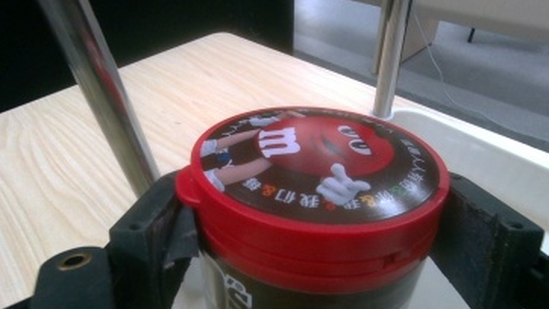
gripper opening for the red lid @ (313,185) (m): 0.061
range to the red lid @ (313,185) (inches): 2.8
